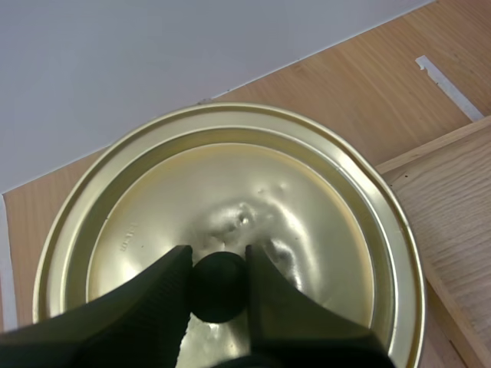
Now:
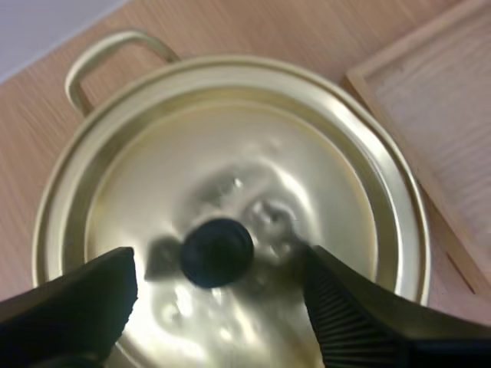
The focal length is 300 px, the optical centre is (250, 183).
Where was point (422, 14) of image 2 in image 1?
[423, 136]
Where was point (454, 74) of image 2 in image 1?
[449, 183]
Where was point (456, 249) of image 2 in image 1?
[456, 335]
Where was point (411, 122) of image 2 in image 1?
[414, 217]
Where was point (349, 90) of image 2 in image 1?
hidden
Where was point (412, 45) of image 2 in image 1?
[413, 158]
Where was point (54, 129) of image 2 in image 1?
hidden
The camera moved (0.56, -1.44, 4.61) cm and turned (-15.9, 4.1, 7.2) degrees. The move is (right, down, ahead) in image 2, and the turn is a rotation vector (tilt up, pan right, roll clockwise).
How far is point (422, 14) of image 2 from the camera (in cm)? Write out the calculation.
Match in image 1: (423, 136)
Lens distortion: small
Corrected for the turn = (423, 136) rotated by (15.9, -4.1, -7.2) degrees = (397, 26)
Parallax in x = 397 - 422 = -25 px
Pixels from centre = 397 - 250 = 147 px
Depth = (focal length · move right - pixels from centre · move ahead) / parallax = (300 · 0.56 - 147 · 4.61) / (-25) = (168 - 677.67) / (-25) = -509.67 / (-25) = 20.4 cm
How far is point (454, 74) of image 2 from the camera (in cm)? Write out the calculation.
Match in image 1: (449, 183)
Lens distortion: small
Corrected for the turn = (449, 183) rotated by (15.9, -4.1, -7.2) degrees = (422, 75)
Parallax in x = 422 - 454 = -32 px
Pixels from centre = 422 - 250 = 172 px
Depth = (focal length · move right - pixels from centre · move ahead) / parallax = (300 · 0.56 - 172 · 4.61) / (-32) = (168 - 792.92) / (-32) = -624.92 / (-32) = 19.5 cm
